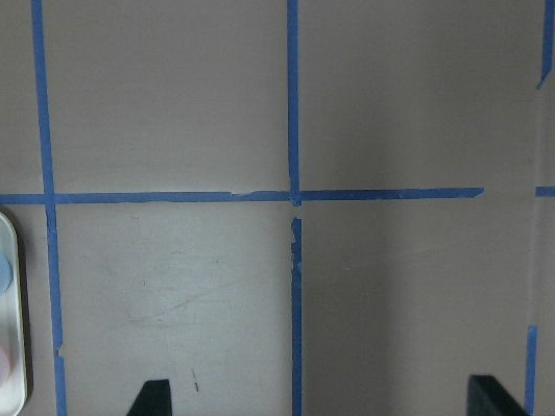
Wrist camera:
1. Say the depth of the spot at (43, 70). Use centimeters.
45.1 cm
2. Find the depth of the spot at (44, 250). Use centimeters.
47.7 cm
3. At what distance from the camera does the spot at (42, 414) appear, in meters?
0.502 m
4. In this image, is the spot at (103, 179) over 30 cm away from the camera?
Yes
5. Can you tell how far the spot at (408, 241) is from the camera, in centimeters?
47.8 cm
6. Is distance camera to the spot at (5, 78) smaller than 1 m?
Yes
